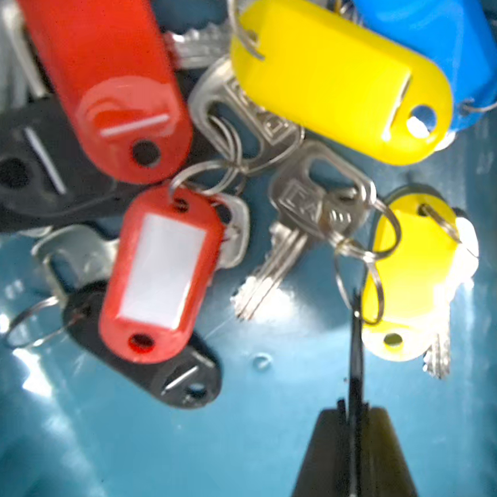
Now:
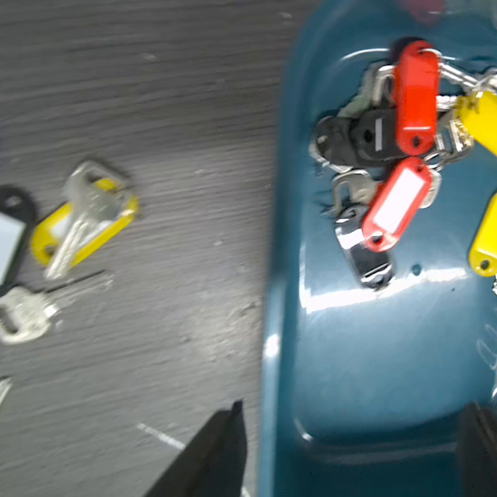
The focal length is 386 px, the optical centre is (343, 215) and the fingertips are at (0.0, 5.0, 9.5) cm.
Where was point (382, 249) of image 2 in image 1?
[163, 356]
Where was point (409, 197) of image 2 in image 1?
[185, 261]
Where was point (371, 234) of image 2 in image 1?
[127, 340]
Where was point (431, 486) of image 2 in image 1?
out of view
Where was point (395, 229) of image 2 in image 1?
[178, 319]
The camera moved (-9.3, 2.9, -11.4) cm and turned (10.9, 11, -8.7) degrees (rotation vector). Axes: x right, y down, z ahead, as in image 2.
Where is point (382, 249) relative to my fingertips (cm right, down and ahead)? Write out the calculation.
Same point in image 1: (163, 356)
Lens distortion: small
Without the rotation = (163, 356) rotated by (-10.9, -11, 8.7) degrees = (7, 429)
Parallax in x = 7 - 382 = -375 px
Pixels from centre = 7 - 343 = -336 px
Depth = (focal length · move right - pixels from centre · move ahead) / parallax = (386 · (-9.3) - (-336) · (-11.4)) / (-375) = (-3589.8 - 3830.4) / (-375) = -7420.2 / (-375) = 19.8 cm
Right of the camera = (x - centre x) · depth / focal length = (382 - 343) · 19.8 / 386 = 2.0 cm
Down from the camera = (y - centre y) · depth / focal length = (249 - 215) · 19.8 / 386 = 1.7 cm
Offset = (right, down, depth) - fingertips = (2.0, 1.7, 19.8) - (0.0, 5.0, 9.5) = (2.0, -3.3, 10.3) cm
Between the fingers? no
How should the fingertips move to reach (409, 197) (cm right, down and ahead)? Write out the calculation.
Same point in image 1: (185, 261)
Lens distortion: small
Without the rotation = (185, 261) rotated by (-10.9, -11, 8.7) degrees = (69, 313)
Parallax in x = 69 - 409 = -340 px
Pixels from centre = 69 - 343 = -274 px
Depth = (focal length · move right - pixels from centre · move ahead) / parallax = (386 · (-9.3) - (-274) · (-11.4)) / (-340) = (-3589.8 - 3123.6) / (-340) = -6713.4 / (-340) = 19.7 cm
Right of the camera = (x - centre x) · depth / focal length = (409 - 343) · 19.7 / 386 = 3.4 cm
Down from the camera = (y - centre y) · depth / focal length = (197 - 215) · 19.7 / 386 = -0.9 cm
Offset = (right, down, depth) - fingertips = (3.4, -0.9, 19.7) - (0.0, 5.0, 9.5) = (3.4, -5.9, 10.2) cm
Between the fingers? no
